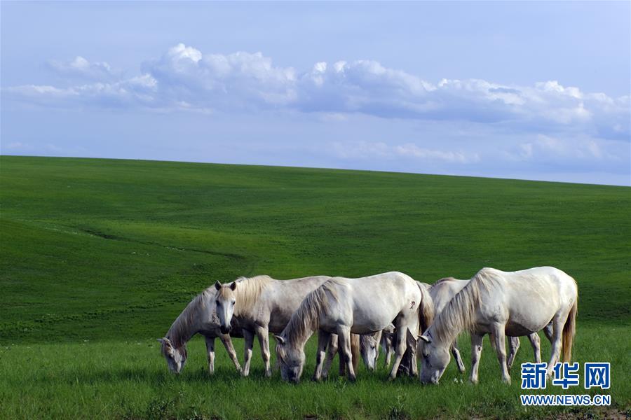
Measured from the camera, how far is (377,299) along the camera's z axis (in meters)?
14.3

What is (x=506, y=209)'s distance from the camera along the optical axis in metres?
65.8

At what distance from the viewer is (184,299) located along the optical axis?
35562 millimetres

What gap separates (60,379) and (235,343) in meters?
10.7

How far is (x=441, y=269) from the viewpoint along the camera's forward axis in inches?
1689

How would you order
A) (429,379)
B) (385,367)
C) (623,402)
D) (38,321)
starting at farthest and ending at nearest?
(38,321)
(385,367)
(429,379)
(623,402)

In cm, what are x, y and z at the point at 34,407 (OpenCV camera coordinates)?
(-456, 322, 1174)

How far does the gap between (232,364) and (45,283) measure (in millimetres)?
23867

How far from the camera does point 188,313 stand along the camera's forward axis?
53.2 ft

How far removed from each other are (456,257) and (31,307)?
26.1m

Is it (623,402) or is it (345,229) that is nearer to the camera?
(623,402)

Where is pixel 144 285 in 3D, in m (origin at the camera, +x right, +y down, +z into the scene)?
(-9.12, 4.05, 38.47)

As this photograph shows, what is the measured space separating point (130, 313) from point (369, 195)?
47642mm

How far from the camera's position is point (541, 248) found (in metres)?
48.8

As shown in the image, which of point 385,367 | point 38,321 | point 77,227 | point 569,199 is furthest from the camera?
point 569,199

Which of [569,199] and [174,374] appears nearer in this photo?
[174,374]

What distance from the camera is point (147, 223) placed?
58219 millimetres

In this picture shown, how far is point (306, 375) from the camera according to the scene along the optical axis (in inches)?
576

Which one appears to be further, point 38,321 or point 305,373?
point 38,321

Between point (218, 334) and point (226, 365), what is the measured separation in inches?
49.0

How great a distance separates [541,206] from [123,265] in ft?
133

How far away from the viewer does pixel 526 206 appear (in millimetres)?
67750

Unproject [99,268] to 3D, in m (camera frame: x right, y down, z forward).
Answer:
(-12.42, 3.37, 41.62)
